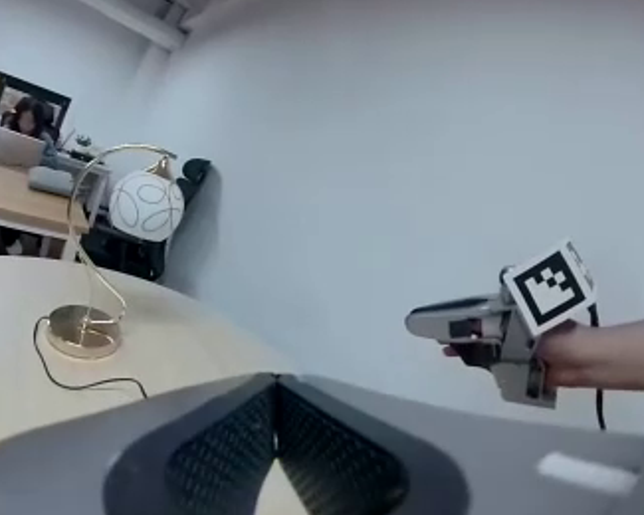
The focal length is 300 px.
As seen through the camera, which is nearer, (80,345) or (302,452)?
(302,452)

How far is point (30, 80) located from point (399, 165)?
3.987 metres

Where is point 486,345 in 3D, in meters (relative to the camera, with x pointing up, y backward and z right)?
(-0.101, -0.330, 0.190)

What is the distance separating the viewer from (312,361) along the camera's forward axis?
114.7cm

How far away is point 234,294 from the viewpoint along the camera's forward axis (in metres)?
1.447

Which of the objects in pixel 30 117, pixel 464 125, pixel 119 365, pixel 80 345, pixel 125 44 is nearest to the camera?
pixel 80 345

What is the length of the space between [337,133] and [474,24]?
72.7 cm

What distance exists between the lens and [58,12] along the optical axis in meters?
1.916

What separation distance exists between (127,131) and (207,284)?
2.521 metres

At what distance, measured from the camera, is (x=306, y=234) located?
4.148ft

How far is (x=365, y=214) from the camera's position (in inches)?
44.41

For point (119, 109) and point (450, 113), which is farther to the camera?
point (119, 109)

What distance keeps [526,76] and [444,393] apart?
106.1cm

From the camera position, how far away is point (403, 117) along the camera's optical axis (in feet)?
3.598

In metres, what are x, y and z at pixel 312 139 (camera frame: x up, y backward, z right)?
(0.546, -1.328, -0.035)

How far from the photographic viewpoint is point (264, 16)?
1762mm

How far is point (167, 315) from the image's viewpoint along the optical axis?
719mm
